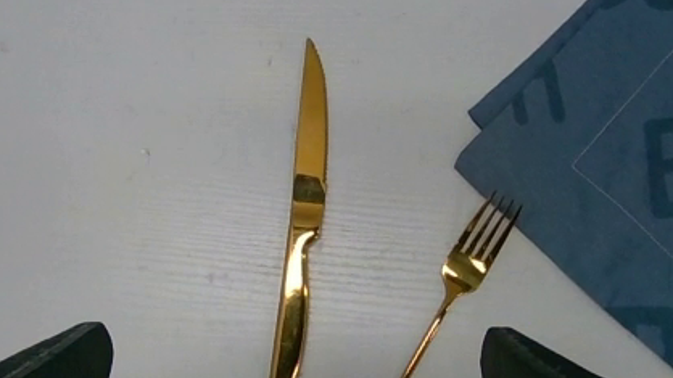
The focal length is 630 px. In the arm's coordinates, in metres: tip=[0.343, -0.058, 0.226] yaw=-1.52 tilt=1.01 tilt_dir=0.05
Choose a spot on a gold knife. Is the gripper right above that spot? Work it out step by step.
Gold knife: pixel (313, 121)
Going straight down, the gripper lands at: (311, 344)
Gap right in the image ≈ 0.001 m
Gap up in the image ≈ 0.129 m
Image right, in the arm's axes = (cos(yaw), sin(yaw)) = (cos(-1.52), sin(-1.52)) = (0.051, -0.999)
Image up, in the arm's axes = (-sin(yaw), cos(yaw)) = (0.999, 0.051)
Move = gap right * image right + gap up * image up = 0.001 * (0.051, -0.999) + 0.129 * (0.999, 0.051) = (0.129, 0.006) m
Goal = tip + move = (0.343, -0.058) + (0.129, 0.006) = (0.472, -0.052) m
Length of the move = sqrt(0.129^2 + 0.006^2) = 0.129 m
Lined up (within 0.02 m)? 0.129 >= 0.02, so no
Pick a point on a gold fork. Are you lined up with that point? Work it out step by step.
Gold fork: pixel (470, 261)
Going straight down, the gripper lands at: (311, 344)
Gap right in the image ≈ 0.091 m
Gap up in the image ≈ 0.047 m
Image right, in the arm's axes = (cos(yaw), sin(yaw)) = (cos(-1.52), sin(-1.52)) = (0.051, -0.999)
Image up, in the arm's axes = (-sin(yaw), cos(yaw)) = (0.999, 0.051)
Move = gap right * image right + gap up * image up = 0.091 * (0.051, -0.999) + 0.047 * (0.999, 0.051) = (0.052, -0.089) m
Goal = tip + move = (0.343, -0.058) + (0.052, -0.089) = (0.395, -0.147) m
Length of the move = sqrt(0.052^2 + (-0.089)^2) = 0.103 m
Lined up (within 0.02 m)? 0.103 >= 0.02, so no
